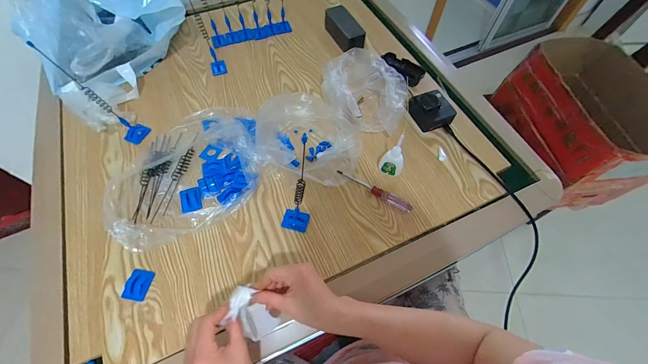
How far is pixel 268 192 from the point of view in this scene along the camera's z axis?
20.85 inches

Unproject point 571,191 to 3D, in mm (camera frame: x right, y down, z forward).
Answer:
(713, 27, 818)

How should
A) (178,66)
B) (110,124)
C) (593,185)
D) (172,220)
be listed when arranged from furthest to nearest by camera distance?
1. (593,185)
2. (178,66)
3. (110,124)
4. (172,220)

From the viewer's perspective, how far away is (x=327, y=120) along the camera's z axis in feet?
1.941

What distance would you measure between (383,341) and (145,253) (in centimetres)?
39.5

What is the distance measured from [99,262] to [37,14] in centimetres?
50.3

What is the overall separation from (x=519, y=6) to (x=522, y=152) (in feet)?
5.220

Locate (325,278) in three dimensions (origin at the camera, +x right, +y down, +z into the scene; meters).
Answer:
(0.002, 0.156, 0.458)

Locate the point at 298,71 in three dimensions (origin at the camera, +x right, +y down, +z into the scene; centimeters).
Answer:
(-6.2, -26.9, 68.9)

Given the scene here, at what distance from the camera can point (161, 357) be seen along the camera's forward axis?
0.402 m

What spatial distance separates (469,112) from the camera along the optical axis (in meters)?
0.654

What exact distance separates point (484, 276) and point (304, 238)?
3.670ft

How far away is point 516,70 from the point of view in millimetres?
867

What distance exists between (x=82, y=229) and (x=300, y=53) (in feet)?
1.942

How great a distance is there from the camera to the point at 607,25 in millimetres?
862

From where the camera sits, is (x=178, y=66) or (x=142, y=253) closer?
(x=142, y=253)

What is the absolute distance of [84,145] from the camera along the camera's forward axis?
22.74 inches

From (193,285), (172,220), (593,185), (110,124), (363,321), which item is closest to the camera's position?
(363,321)

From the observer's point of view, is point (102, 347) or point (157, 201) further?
point (157, 201)

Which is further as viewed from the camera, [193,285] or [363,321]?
[193,285]

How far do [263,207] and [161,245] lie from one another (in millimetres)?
176

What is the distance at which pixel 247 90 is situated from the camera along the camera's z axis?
657 millimetres

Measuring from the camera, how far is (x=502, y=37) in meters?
1.717
